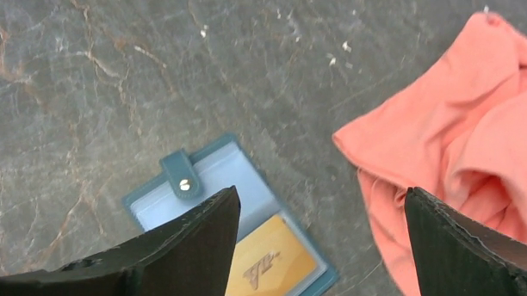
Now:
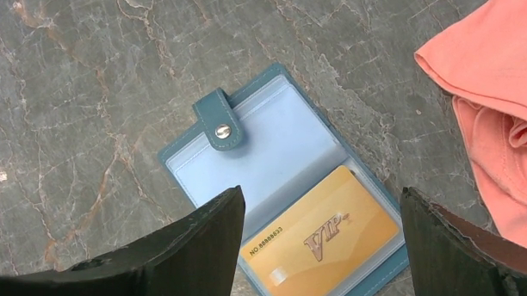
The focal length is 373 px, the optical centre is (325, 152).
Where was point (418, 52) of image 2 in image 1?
[335, 135]
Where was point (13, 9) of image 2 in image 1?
out of view
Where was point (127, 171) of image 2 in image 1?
[90, 212]
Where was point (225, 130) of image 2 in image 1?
[185, 183]
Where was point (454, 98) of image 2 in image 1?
[358, 169]
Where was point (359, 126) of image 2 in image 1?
[289, 185]
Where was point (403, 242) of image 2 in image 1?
[319, 274]
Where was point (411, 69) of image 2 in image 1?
[329, 146]
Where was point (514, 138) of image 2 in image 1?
[397, 200]
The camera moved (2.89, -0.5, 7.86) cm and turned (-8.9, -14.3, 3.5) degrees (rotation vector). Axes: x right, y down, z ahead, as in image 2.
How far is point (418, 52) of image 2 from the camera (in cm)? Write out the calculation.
In image 1: (335, 135)
Lens distortion: small
Corrected for the turn = (335, 135) rotated by (8.9, 14.3, -3.5) degrees = (429, 70)
Parallax in y = 70 - 52 = 18 px
Pixels from centre = 70 - 152 = -82 px
Depth = (focal length × move down - pixels from centre × move ahead) / parallax = (373 × (-0.5) - (-82) × 7.86) / 18 = (-186.5 - (-644.52)) / 18 = 458.02 / 18 = 25.4 cm
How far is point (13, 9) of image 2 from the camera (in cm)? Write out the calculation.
In image 1: out of view, so can't triangulate
Estimated depth ≈ 26.7 cm
